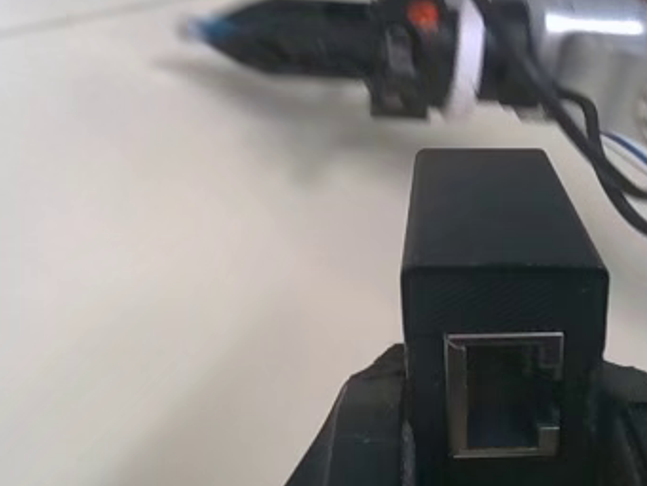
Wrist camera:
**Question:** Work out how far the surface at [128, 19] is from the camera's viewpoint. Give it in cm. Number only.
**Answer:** 37.7

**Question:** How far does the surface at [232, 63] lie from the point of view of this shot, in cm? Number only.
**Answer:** 38.4

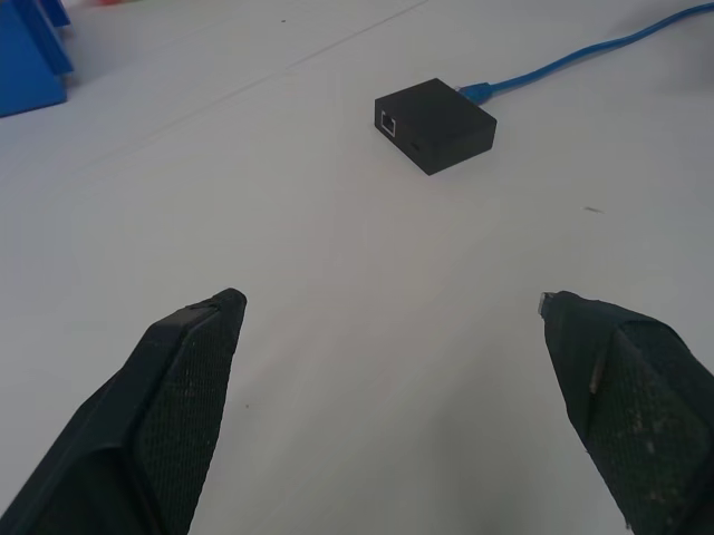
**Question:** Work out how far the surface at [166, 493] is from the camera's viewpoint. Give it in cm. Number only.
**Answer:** 6.4

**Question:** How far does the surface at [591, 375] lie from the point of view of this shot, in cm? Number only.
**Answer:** 7.9

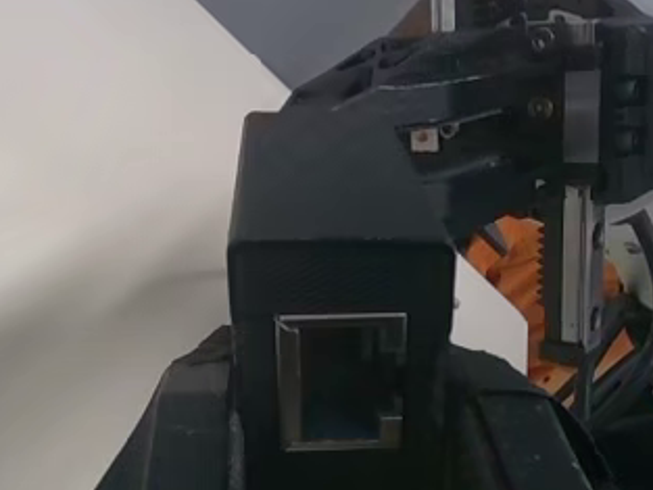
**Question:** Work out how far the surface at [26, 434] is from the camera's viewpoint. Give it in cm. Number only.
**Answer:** 23.2

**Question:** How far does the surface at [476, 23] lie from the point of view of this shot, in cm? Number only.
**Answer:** 18.5

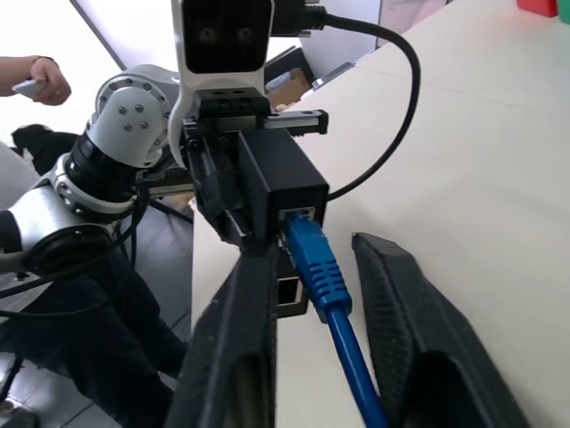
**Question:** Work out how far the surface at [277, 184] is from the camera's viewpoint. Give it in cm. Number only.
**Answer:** 11.5

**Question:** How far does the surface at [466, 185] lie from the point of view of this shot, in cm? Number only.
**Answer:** 29.2

